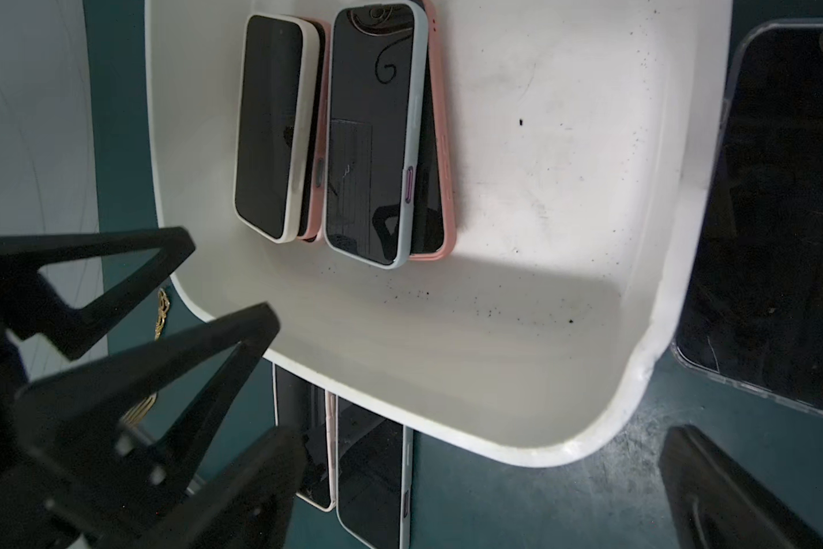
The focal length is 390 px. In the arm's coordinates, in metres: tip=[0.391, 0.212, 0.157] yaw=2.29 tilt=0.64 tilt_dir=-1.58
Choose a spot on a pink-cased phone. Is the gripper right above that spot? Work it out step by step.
Pink-cased phone: at (435, 60)
Spot straight below the gripper: (593, 320)
Offset right in the picture ≈ -0.088 m
Offset up in the picture ≈ 0.137 m
Picture right, in the arm's axes = (cos(yaw), sin(yaw)) = (cos(2.29), sin(2.29)) = (-0.659, 0.752)
Picture up, in the arm's axes = (-sin(yaw), cos(yaw)) = (-0.752, -0.659)
Move = offset right × picture right + offset up × picture up = -0.088 × (-0.659, 0.752) + 0.137 × (-0.752, -0.659) = (-0.045, -0.156) m
Goal = tip + move = (0.391, 0.212) + (-0.045, -0.156) = (0.346, 0.056) m
Distance to move = √((-0.045)² + (-0.156)²) = 0.162 m
Lined up (within 0.02 m)? 0.162 ≥ 0.02, so no
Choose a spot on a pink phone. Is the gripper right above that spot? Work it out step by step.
Pink phone: at (435, 224)
Spot straight below the gripper: (593, 320)
Offset right in the picture ≈ -0.091 m
Offset up in the picture ≈ 0.048 m
Picture right, in the arm's axes = (cos(yaw), sin(yaw)) = (cos(2.29), sin(2.29)) = (-0.659, 0.752)
Picture up, in the arm's axes = (-sin(yaw), cos(yaw)) = (-0.752, -0.659)
Move = offset right × picture right + offset up × picture up = -0.091 × (-0.659, 0.752) + 0.048 × (-0.752, -0.659) = (0.024, -0.100) m
Goal = tip + move = (0.391, 0.212) + (0.024, -0.100) = (0.415, 0.112) m
Distance to move = √(0.024² + (-0.100)²) = 0.103 m
Lined up (within 0.02 m)? 0.103 ≥ 0.02, so no
